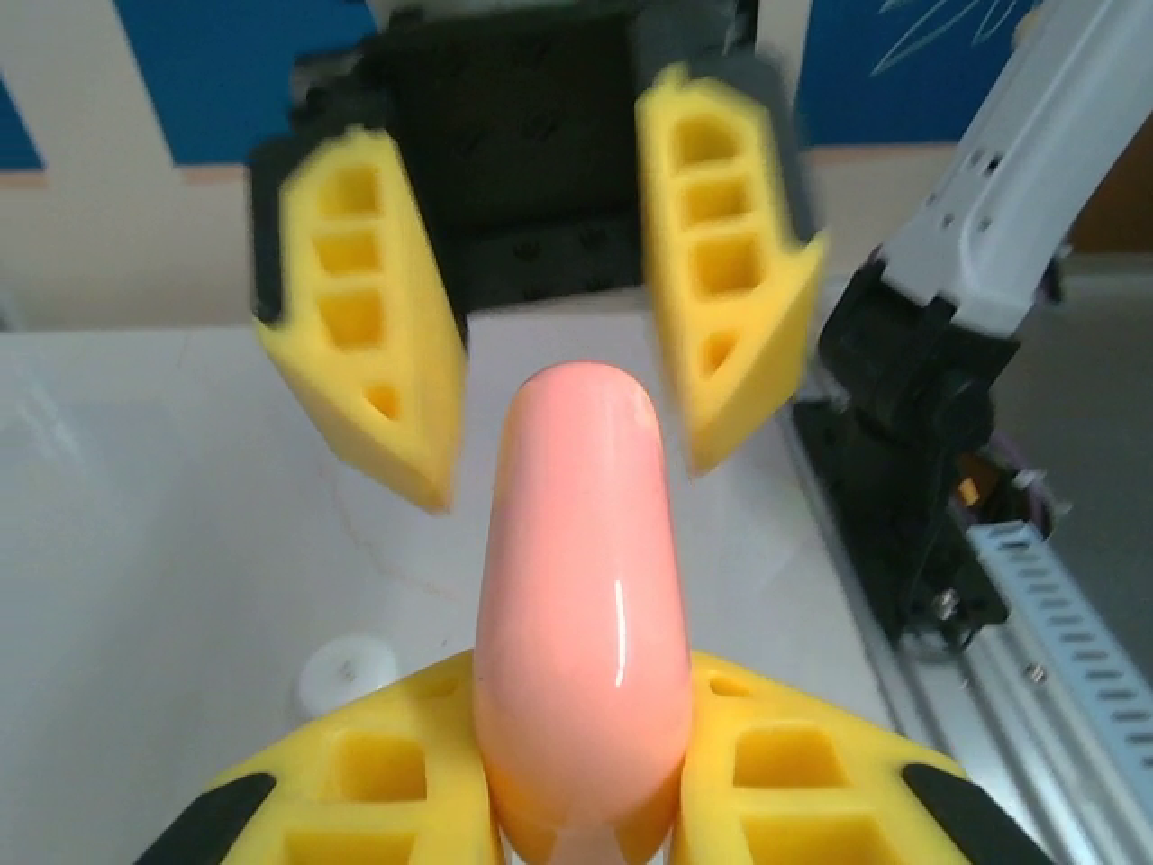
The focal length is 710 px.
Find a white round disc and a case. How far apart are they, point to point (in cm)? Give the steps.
White round disc: at (346, 673), depth: about 34.3 cm
Case: at (581, 577), depth: about 6.5 cm
Difference across the image: about 15.3 cm
Depth difference = 34.3 - 6.5 = 27.8 cm
Straight-line distance = sqrt(difference across the image^2 + depth difference^2) = sqrt(15.3^2 + 27.8^2) = 31.7 cm
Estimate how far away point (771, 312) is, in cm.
10.7
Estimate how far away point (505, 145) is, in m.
0.149
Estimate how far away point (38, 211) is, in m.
0.638
